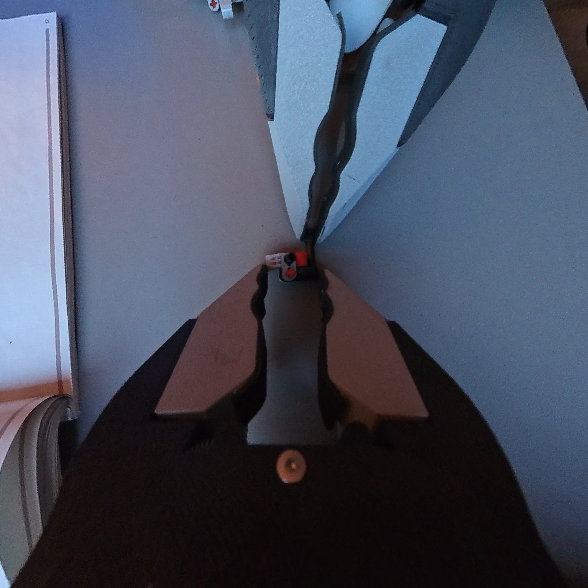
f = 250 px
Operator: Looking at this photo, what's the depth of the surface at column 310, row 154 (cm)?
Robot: 11.9 cm or so.
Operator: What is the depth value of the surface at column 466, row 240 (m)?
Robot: Around 0.162 m.
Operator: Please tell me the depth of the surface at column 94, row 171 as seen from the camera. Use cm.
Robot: Roughly 16.1 cm from the viewpoint.
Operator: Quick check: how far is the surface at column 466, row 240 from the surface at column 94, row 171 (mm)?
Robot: It's about 248 mm.
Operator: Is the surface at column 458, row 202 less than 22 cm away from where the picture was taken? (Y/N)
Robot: Y
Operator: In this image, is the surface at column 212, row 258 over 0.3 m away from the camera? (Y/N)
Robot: N
